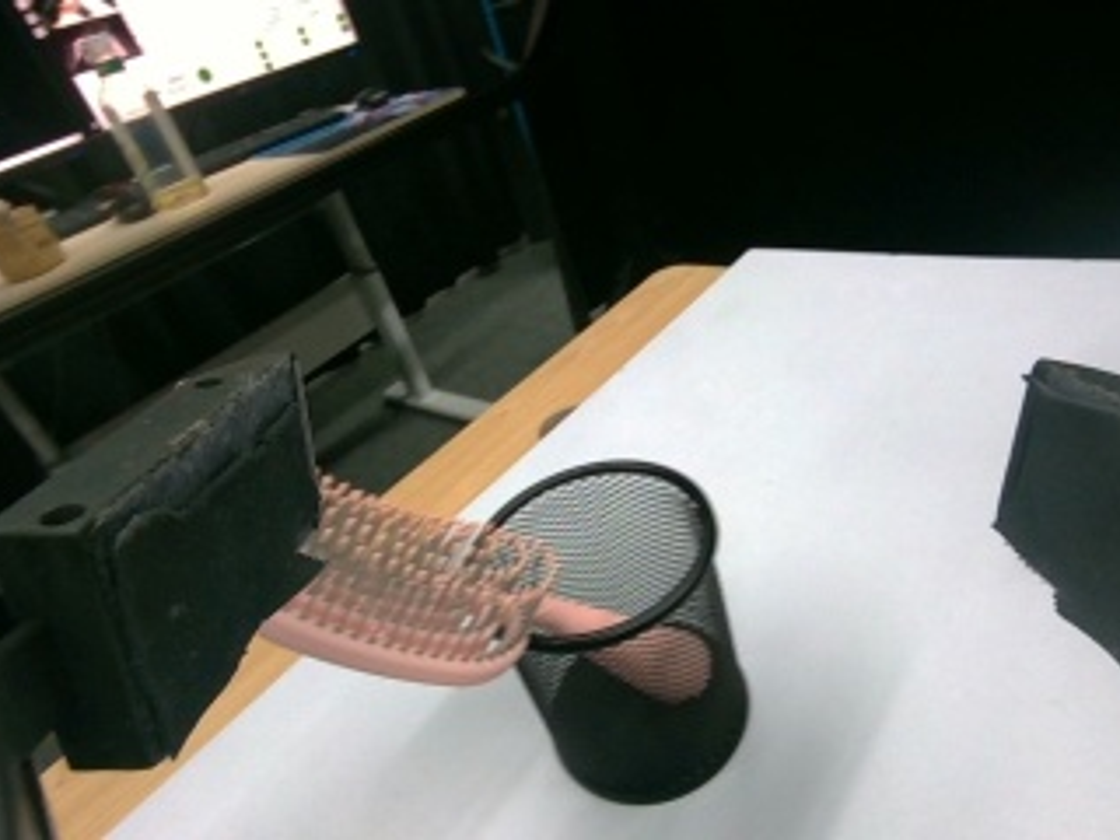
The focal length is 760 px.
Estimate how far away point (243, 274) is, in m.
1.813
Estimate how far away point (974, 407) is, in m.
0.423
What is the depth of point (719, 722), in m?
0.282
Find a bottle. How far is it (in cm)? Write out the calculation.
Position in the image: (145, 131)
Endpoints: (112, 134), (162, 109)
Size in pixels = √((162 − 112)² + (134 − 109)²) = 56 px
Actual size ≈ 8.1 cm
Distance from the camera = focal length × actual size ÷ size in pixels = 760 × 8.1 ÷ 56 = 109.9 cm
